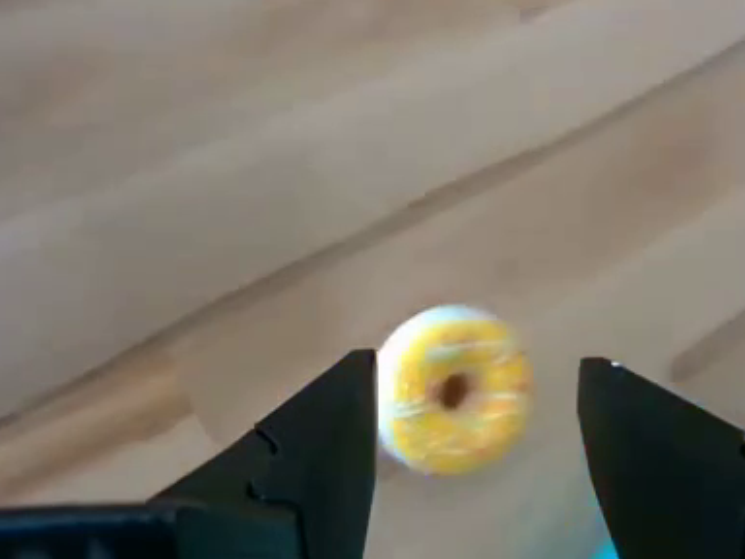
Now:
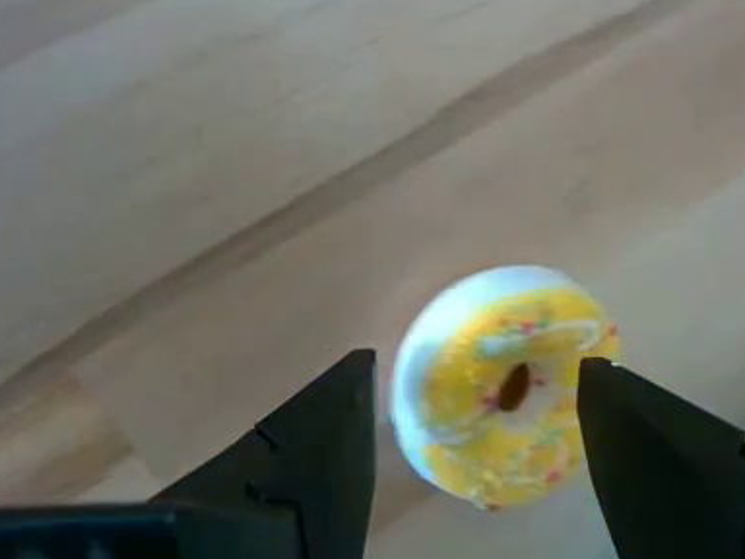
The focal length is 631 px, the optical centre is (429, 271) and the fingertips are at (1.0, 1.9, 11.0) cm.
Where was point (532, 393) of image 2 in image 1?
[469, 397]
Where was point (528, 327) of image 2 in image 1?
[460, 342]
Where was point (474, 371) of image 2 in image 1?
[422, 369]
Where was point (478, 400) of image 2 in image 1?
[425, 388]
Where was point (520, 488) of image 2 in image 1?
[455, 457]
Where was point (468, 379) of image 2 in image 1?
[418, 374]
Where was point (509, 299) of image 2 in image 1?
[448, 323]
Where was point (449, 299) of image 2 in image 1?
[408, 324]
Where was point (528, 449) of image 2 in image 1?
[461, 425]
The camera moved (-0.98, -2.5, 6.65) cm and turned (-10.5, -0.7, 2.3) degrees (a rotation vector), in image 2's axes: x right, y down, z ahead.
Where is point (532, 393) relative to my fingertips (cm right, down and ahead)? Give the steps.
Match in image 1: (469, 397)
Lens distortion: small
With the camera's turn undone = (469, 397) rotated by (10.5, 0.7, -2.3) degrees = (479, 278)
Shift in y = 278 - 393 = -115 px
Pixels from centre = 278 - 271 = 7 px
Depth = (focal length * move down - pixels from centre * move ahead) / shift = (631 * (-2.5) - 7 * 6.65) / (-115) = (-1577.5 - 46.55) / (-115) = -1624.05 / (-115) = 14.1 cm
Right of the camera = (x - centre x) * depth / focal length = (532 - 429) * 14.1 / 631 = 2.3 cm
Down from the camera = (y - centre y) * depth / focal length = (393 - 271) * 14.1 / 631 = 2.7 cm
From the fingertips = (right, down, depth) - fingertips = (2.3, 2.7, 14.1) - (1.0, 1.9, 11.0) = (1.3, 0.8, 3.1) cm
Between the fingers? no
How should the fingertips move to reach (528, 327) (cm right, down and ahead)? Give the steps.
Match in image 1: (460, 342)
Lens distortion: small
With the camera's turn undone = (460, 342) rotated by (10.5, 0.7, -2.3) degrees = (468, 225)
Shift in y = 225 - 327 = -102 px
Pixels from centre = 225 - 271 = -46 px
Depth = (focal length * move down - pixels from centre * move ahead) / shift = (631 * (-2.5) - (-46) * 6.65) / (-102) = (-1577.5 - (-305.9)) / (-102) = -1271.6 / (-102) = 12.5 cm
Right of the camera = (x - centre x) * depth / focal length = (528 - 429) * 12.5 / 631 = 2.0 cm
Down from the camera = (y - centre y) * depth / focal length = (327 - 271) * 12.5 / 631 = 1.1 cm
From the fingertips = (right, down, depth) - fingertips = (2.0, 1.1, 12.5) - (1.0, 1.9, 11.0) = (1.0, -0.8, 1.5) cm
Between the fingers? no
